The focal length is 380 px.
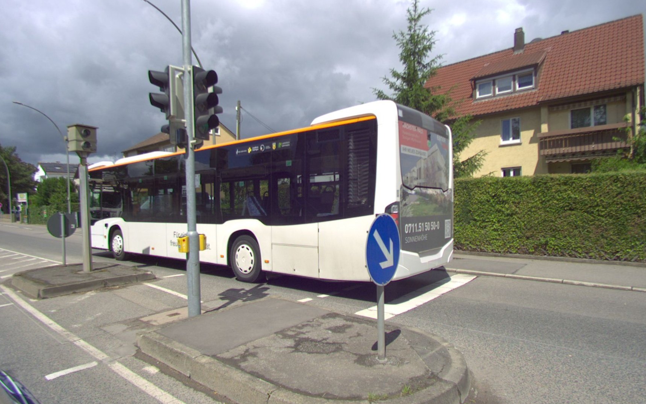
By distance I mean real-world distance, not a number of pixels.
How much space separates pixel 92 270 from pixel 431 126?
23.9 ft

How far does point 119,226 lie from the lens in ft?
36.2

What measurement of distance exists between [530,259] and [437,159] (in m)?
5.37

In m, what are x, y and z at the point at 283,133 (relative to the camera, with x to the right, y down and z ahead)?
(-0.71, -1.23, 6.91)

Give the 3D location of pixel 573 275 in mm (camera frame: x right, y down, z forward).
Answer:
(4823, 1376, 7282)

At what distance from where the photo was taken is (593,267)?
801 centimetres

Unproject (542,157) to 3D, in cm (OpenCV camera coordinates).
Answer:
(1173, -231, 2026)

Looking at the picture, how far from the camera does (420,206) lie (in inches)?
202

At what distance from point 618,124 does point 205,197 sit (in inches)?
706

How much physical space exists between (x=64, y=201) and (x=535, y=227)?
39.7 m

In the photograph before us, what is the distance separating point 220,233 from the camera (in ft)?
25.9

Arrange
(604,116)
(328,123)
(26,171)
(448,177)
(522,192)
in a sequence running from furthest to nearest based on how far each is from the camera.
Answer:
1. (26,171)
2. (604,116)
3. (522,192)
4. (328,123)
5. (448,177)

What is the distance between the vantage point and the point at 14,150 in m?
57.8

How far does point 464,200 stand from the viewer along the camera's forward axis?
20.5ft

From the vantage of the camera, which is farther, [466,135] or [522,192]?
[522,192]

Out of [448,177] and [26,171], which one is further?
[26,171]

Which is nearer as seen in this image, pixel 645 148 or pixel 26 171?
pixel 645 148

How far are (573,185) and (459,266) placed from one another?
190 inches

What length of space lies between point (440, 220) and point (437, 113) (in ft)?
4.96

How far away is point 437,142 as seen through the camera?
548 centimetres

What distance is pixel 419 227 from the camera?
5.20 m

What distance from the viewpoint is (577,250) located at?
29.1 feet

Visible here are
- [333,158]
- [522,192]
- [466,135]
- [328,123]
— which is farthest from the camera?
[522,192]
